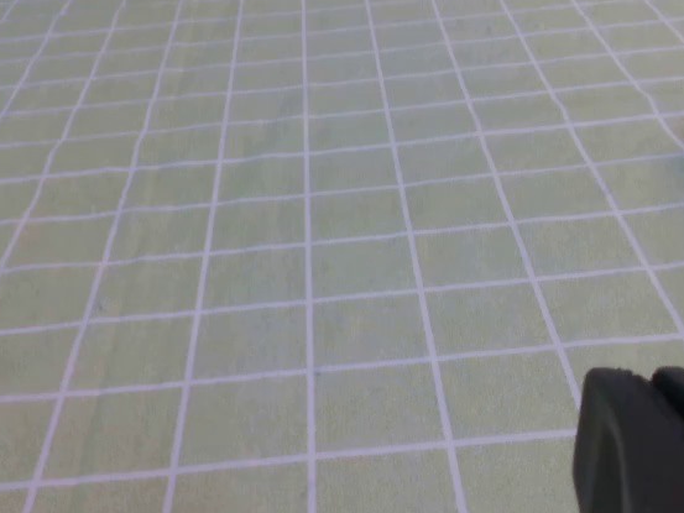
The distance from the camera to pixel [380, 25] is 52.1 cm.
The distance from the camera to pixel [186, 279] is 32.8 cm.
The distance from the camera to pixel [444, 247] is 33.0 cm.
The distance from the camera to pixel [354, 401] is 26.6 cm.
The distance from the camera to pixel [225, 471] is 24.7 cm.
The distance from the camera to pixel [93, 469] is 25.4 cm.
